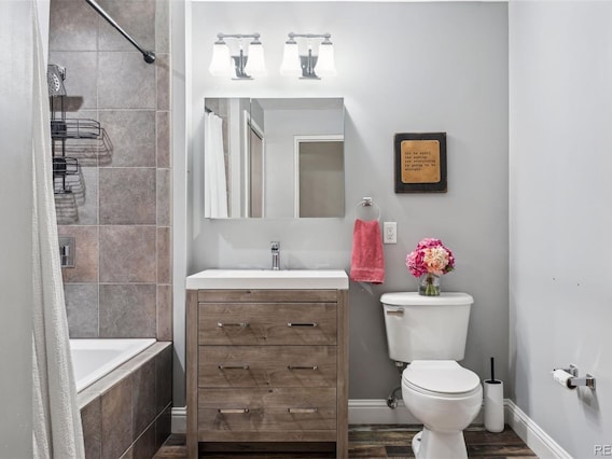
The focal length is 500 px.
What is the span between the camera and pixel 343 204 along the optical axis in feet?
9.07

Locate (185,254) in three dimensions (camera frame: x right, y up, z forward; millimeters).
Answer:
(-646, -136, 2701)

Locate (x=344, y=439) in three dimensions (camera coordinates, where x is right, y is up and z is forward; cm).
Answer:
(18, -97, 230)

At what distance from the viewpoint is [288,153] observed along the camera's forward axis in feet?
9.07

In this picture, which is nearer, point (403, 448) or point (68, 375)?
point (68, 375)

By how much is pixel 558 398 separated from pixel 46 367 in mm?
2014

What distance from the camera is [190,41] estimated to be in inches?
110

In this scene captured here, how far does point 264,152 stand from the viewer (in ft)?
9.06

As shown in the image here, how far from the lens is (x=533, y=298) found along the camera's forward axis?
7.98ft

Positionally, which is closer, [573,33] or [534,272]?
[573,33]

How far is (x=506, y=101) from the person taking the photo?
9.12 feet

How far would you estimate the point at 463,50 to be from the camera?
109 inches

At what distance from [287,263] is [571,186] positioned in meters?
1.48

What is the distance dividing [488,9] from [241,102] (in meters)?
1.48

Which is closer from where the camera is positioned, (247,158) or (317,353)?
(317,353)

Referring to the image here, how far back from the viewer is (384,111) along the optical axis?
2790 mm

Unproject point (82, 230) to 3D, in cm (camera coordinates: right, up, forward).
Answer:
(-120, 0, 272)

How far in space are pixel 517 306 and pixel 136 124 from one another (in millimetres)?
2277

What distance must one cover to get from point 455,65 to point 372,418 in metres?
2.03

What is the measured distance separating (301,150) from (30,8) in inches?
83.9

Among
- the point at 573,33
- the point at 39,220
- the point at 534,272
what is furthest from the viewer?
the point at 534,272

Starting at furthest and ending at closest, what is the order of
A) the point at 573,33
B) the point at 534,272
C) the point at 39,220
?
the point at 534,272 > the point at 573,33 > the point at 39,220

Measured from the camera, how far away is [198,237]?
2.84 m
